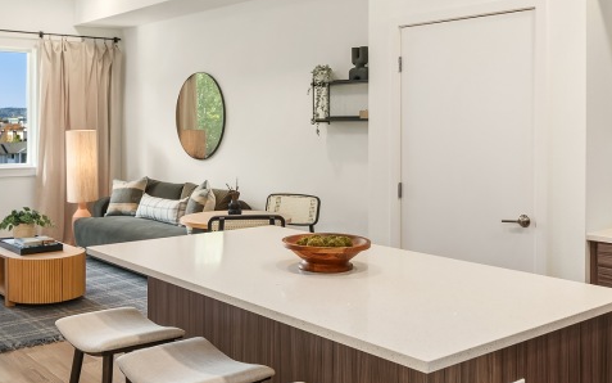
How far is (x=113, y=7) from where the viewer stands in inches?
284

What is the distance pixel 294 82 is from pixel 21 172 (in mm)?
3472

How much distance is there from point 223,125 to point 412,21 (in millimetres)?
3013

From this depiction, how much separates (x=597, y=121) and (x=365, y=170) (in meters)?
2.12

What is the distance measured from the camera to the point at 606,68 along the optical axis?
358 centimetres

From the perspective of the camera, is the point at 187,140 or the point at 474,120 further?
the point at 187,140

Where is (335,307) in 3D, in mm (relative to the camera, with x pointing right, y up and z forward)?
(81, -323, 2081)

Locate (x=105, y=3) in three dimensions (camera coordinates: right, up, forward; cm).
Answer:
(-201, 188, 735)

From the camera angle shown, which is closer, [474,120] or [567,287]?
[567,287]

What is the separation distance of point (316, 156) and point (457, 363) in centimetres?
420

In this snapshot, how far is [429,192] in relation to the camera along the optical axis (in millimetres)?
4165

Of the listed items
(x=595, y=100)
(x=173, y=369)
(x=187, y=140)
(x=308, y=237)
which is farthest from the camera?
(x=187, y=140)

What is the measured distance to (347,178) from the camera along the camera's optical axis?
560cm

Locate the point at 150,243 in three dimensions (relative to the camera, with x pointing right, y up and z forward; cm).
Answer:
(-67, -22, 317)

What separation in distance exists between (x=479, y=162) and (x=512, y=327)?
2108mm

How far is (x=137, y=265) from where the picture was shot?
2684 millimetres

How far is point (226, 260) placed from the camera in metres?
2.79

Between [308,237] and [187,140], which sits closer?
[308,237]

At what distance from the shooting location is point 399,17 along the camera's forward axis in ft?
13.9

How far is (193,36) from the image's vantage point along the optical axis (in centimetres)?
718

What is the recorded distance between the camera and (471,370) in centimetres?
187

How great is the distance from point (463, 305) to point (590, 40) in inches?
74.4

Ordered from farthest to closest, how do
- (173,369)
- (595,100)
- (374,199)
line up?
(374,199) → (595,100) → (173,369)
